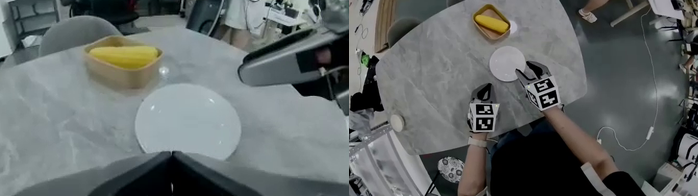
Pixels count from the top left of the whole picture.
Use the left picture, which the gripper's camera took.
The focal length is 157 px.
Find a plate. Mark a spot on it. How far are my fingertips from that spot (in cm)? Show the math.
Where the fingertips would meet: pixel (180, 148), depth ≈ 11.0 cm
Plate: pixel (188, 120), depth ≈ 24.8 cm
Forward = object depth - fingertip depth = 24.8 - 11.0 = 13.8 cm
Right of the fingertips ≈ 2.4 cm
Down from the fingertips ≈ 1.8 cm
Total distance = √(forward² + right² + down²) = √(13.8² + 2.4² + 1.8²) = 14.1 cm
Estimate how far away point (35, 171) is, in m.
0.150
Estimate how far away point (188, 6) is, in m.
3.433
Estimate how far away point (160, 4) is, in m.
3.599
